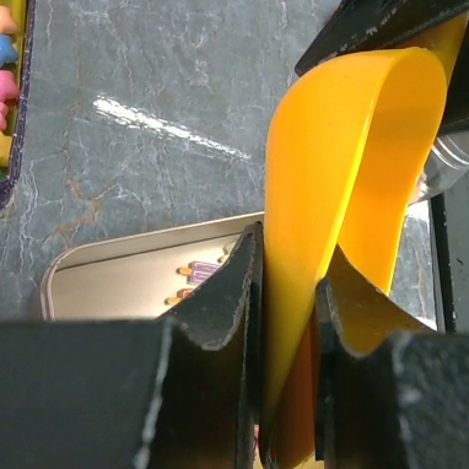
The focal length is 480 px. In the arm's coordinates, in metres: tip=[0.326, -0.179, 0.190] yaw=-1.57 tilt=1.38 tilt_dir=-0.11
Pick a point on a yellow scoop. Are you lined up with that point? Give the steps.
Yellow scoop: pixel (351, 162)
Where the gripper would land if lowered straight down: (150, 327)
Error right in the image ~ -0.010 m (measured in the arm's xy plane; from this camera angle, the point appears right of the landing spot)
Error up in the image ~ 0.001 m
Image right, in the arm's axes = (cos(yaw), sin(yaw)) = (cos(-1.57), sin(-1.57)) = (0.001, -1.000)
Image up, in the arm's axes = (-sin(yaw), cos(yaw)) = (1.000, 0.001)
Move = error right * image right + error up * image up = -0.010 * (0.001, -1.000) + 0.001 * (1.000, 0.001) = (0.001, 0.010) m
Target = tip + move = (0.326, -0.179) + (0.001, 0.010) = (0.327, -0.169) m
Length of the move = sqrt(0.001**2 + 0.010**2) = 0.010 m
Lined up (within 0.02 m)? 0.010 < 0.02, so yes
